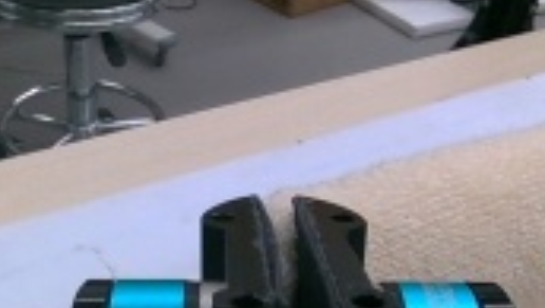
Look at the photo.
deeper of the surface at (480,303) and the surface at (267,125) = surface at (267,125)
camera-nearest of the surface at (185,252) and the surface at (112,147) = surface at (185,252)
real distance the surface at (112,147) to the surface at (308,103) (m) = 0.140
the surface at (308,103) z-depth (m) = 0.473
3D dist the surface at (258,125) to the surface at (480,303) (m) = 0.355
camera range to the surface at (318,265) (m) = 0.091
